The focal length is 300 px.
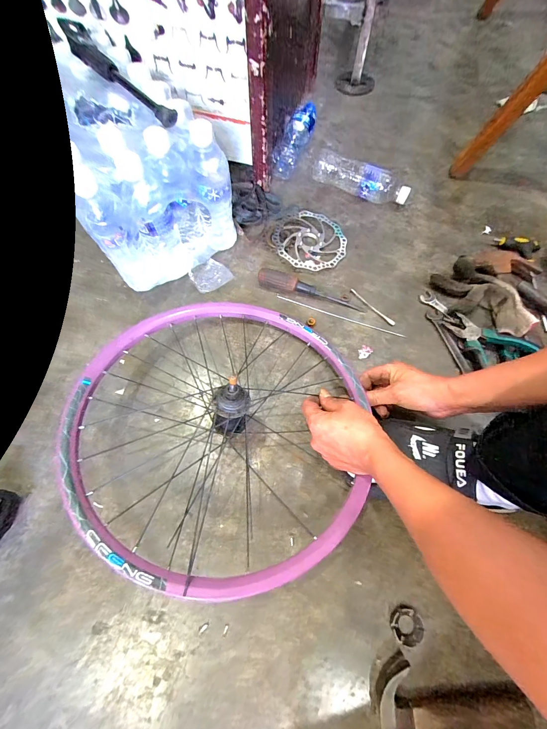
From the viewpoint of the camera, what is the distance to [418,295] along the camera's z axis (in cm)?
58.8

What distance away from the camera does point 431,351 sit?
53.6 centimetres

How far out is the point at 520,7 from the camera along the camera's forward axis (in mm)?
911

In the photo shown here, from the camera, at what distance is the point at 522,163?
29.49 inches

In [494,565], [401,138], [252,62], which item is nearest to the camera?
[494,565]

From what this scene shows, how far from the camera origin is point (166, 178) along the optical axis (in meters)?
0.452

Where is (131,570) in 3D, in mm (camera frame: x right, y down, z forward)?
(-143, 206, 299)

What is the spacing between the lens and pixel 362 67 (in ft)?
2.724

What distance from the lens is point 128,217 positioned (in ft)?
1.449

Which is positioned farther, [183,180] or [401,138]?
[401,138]

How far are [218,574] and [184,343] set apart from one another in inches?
14.23

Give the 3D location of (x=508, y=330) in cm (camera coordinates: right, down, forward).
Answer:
(40.7, -5.8, 51.8)

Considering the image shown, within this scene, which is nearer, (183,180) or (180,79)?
(183,180)

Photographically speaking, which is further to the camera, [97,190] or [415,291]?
[415,291]

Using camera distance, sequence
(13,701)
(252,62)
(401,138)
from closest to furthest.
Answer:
1. (13,701)
2. (252,62)
3. (401,138)

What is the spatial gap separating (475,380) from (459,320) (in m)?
0.215

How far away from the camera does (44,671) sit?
1.215ft

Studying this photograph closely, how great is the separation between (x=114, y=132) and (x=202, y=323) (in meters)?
0.299

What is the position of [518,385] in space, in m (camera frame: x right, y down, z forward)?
(0.284, 0.024, 0.347)

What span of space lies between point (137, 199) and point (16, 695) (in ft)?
2.132

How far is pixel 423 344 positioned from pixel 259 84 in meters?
0.513

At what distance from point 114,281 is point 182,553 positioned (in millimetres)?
491

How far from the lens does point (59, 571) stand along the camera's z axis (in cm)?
40.9
